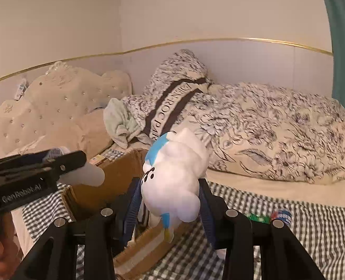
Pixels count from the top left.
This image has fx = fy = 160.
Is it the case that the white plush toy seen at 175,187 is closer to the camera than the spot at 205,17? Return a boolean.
true
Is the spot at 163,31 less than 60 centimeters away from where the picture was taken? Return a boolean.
false
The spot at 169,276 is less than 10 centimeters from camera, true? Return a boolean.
false
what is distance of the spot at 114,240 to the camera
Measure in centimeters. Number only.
5.8
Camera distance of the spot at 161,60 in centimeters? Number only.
143.3
